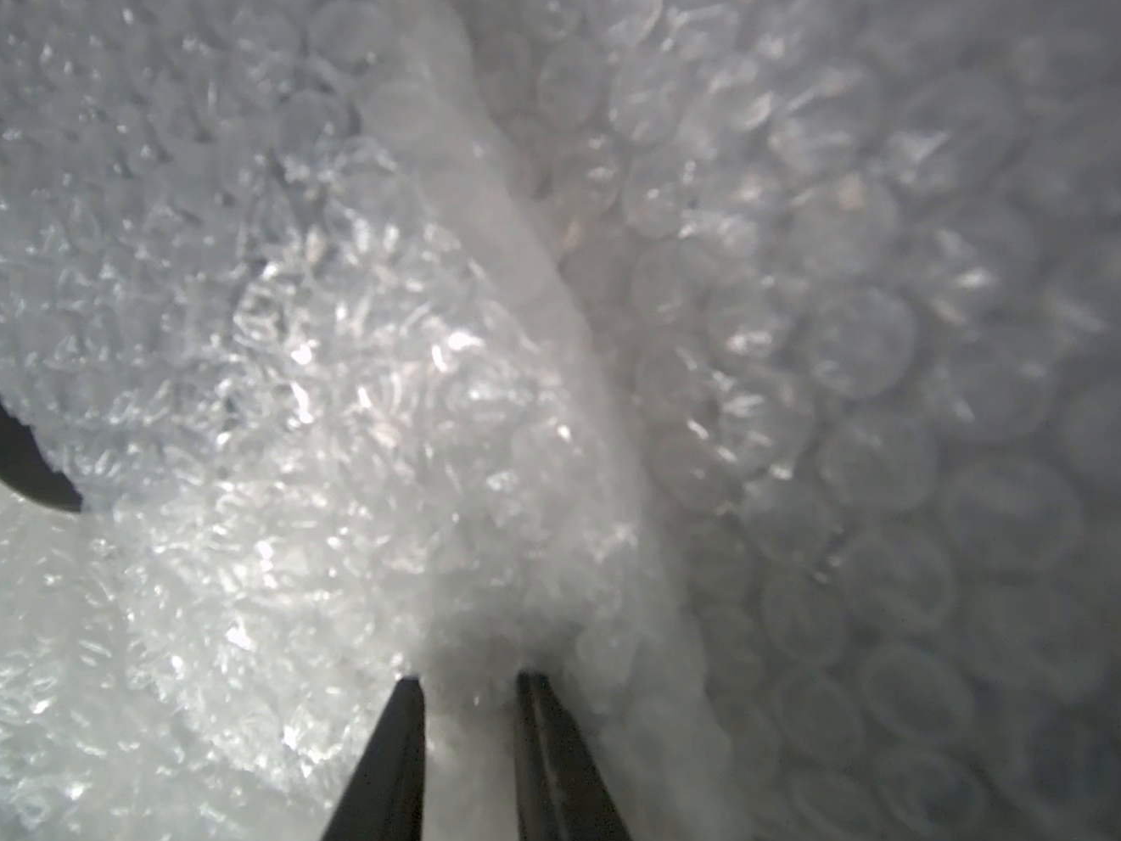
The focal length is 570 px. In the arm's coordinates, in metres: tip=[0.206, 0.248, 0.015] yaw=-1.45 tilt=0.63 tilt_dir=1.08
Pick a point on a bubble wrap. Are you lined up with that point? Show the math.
Bubble wrap: at (658, 280)
Going straight down, the gripper lands at: (499, 697)
Error right in the image ≈ 0.026 m
Error up in the image ≈ 0.064 m
Image right, in the arm's axes = (cos(yaw), sin(yaw)) = (cos(-1.45), sin(-1.45)) = (0.121, -0.993)
Image up, in the arm's axes = (-sin(yaw), cos(yaw)) = (0.993, 0.121)
Move = error right * image right + error up * image up = 0.026 * (0.121, -0.993) + 0.064 * (0.993, 0.121) = (0.067, -0.018) m
Target = tip + move = (0.206, 0.248) + (0.067, -0.018) = (0.273, 0.230) m
Length of the move = sqrt(0.067^2 + (-0.018)^2) = 0.069 m
Lined up (within 0.02 m)? 0.069 >= 0.02, so no
